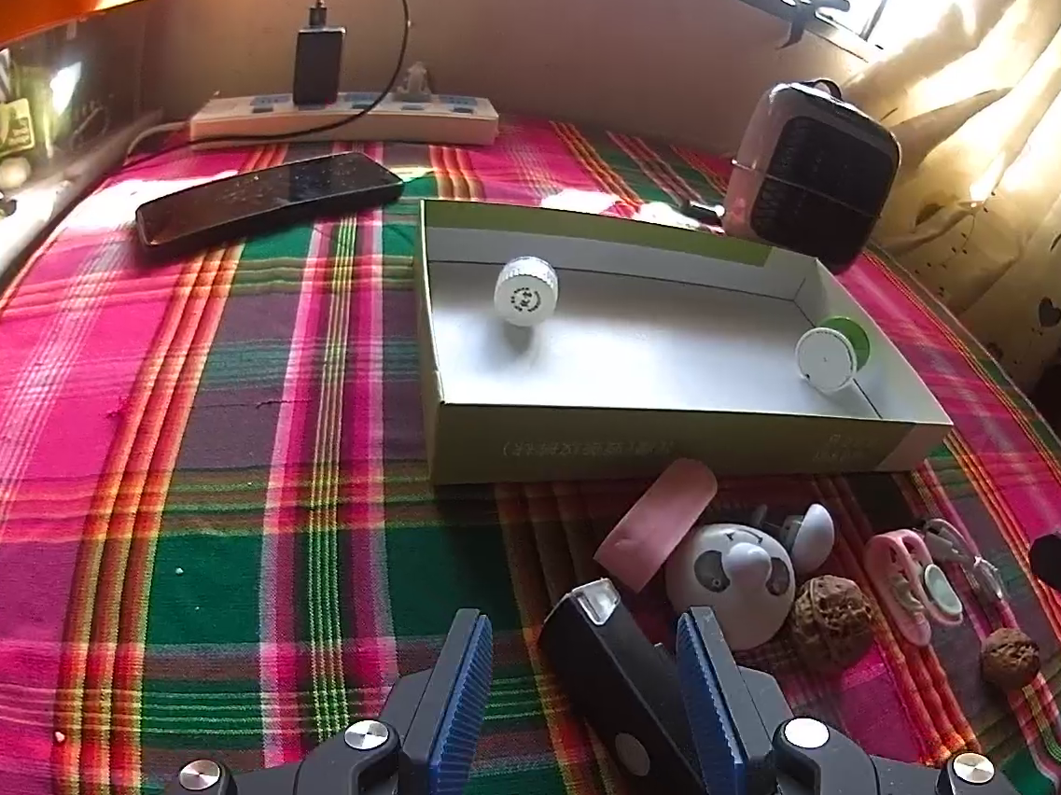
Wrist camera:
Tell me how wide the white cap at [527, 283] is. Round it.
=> 3 cm.
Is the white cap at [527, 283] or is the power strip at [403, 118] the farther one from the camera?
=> The power strip.
